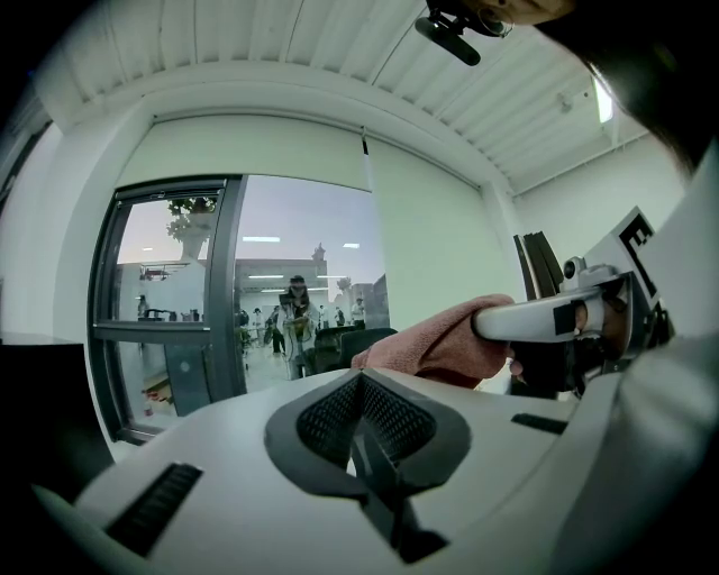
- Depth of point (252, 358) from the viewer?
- approx. 0.740 meters
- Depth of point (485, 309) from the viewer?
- approx. 0.119 meters
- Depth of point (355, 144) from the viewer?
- approx. 1.104 meters
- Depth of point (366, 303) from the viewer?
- approx. 0.975 meters
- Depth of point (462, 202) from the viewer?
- approx. 1.554 meters
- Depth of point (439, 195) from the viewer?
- approx. 1.384 meters
